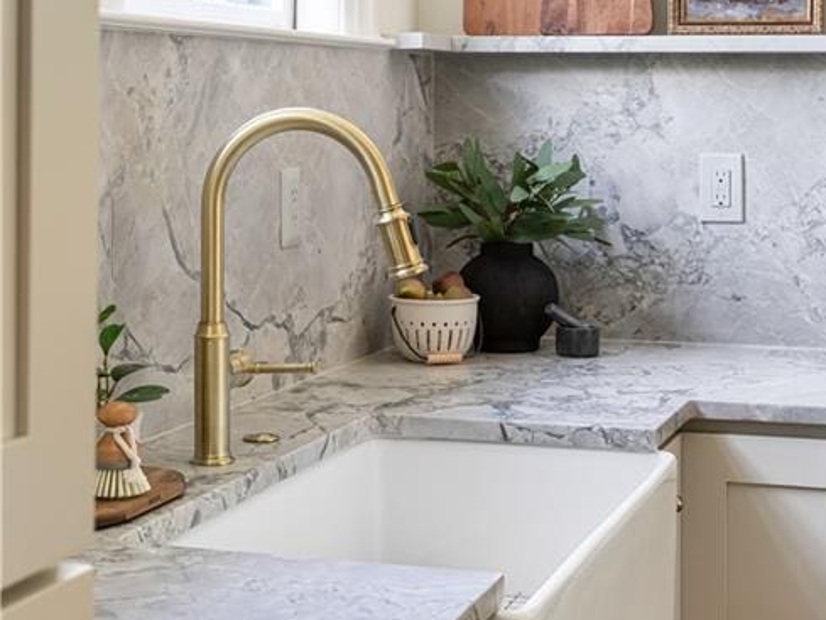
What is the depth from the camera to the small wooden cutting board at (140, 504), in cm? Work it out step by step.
Edges: (93, 519), (183, 476)
Real size across the view ~ 9.9 cm
Size in the image = sqrt((183 - 93)**2 + (519 - 476)**2) = 100 px
Focal length ~ 1630 px
Depth = focal length * real size / size in the image = 1630 * 9.9 / 100 = 161.4 cm
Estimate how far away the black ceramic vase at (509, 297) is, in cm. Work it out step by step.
Edges: (508, 241), (508, 354)
Real size across the view ~ 18.4 cm
Size in the image = 354 - 241 = 113 px
Depth = focal length * real size / size in the image = 1630 * 18.4 / 113 = 265.4 cm
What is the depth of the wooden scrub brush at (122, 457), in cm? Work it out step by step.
Edges: (120, 401), (120, 501)
Real size across the view ~ 9.9 cm
Size in the image = 501 - 401 = 100 px
Depth = focal length * real size / size in the image = 1630 * 9.9 / 100 = 161.4 cm
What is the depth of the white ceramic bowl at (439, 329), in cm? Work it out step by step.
Edges: (391, 328), (476, 328)
Real size across the view ~ 13.3 cm
Size in the image = 476 - 391 = 85 px
Depth = focal length * real size / size in the image = 1630 * 13.3 / 85 = 255.0 cm
